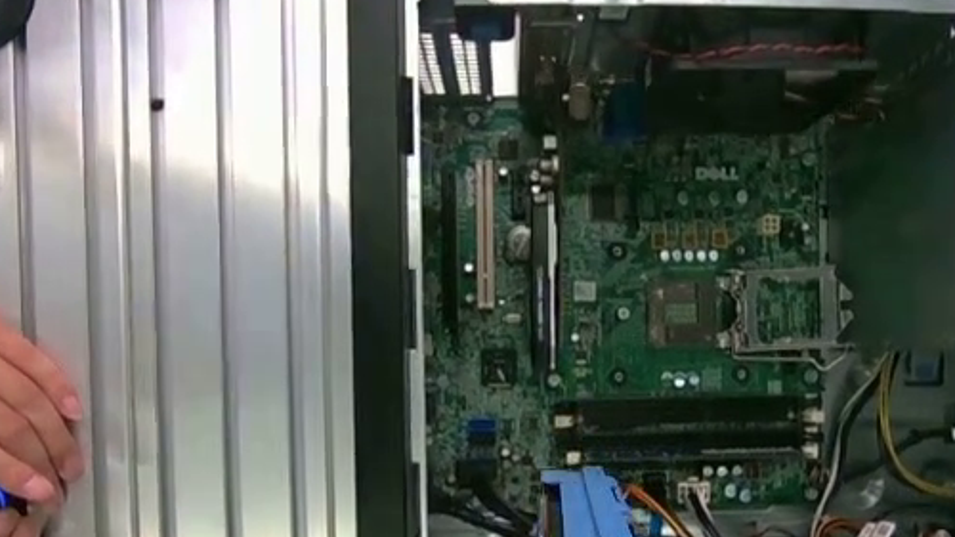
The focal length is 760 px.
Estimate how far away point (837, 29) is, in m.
0.31
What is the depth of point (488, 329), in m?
0.45
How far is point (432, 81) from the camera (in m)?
0.41
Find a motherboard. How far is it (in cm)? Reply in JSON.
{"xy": [635, 295], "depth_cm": 45.8}
